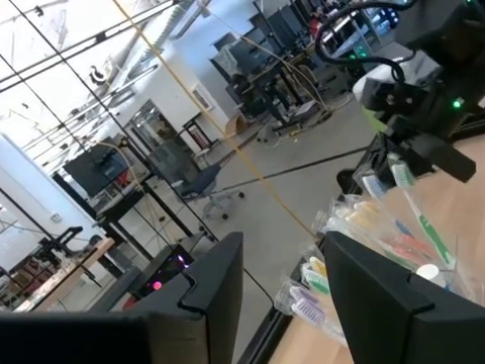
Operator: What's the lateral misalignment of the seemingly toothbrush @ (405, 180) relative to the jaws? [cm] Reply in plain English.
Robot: 16.3 centimetres right, more or less.
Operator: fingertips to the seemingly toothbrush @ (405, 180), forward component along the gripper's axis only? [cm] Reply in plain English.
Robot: Looks like 25.4 centimetres.
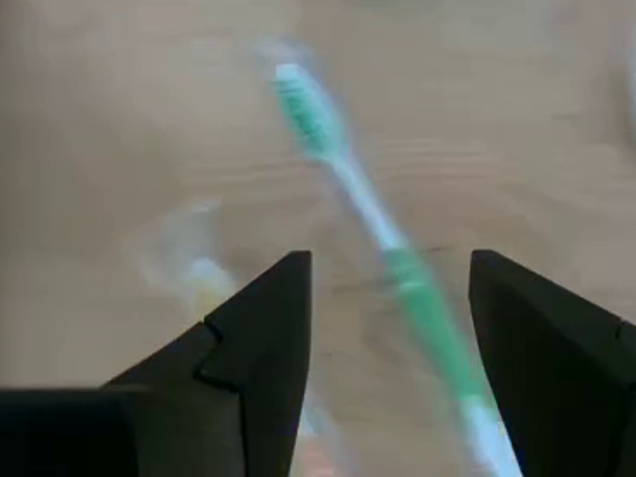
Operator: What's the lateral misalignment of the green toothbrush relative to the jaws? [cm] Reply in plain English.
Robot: 1.9 centimetres left, more or less.
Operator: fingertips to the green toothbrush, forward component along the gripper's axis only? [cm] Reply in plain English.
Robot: Looks like 8.6 centimetres.
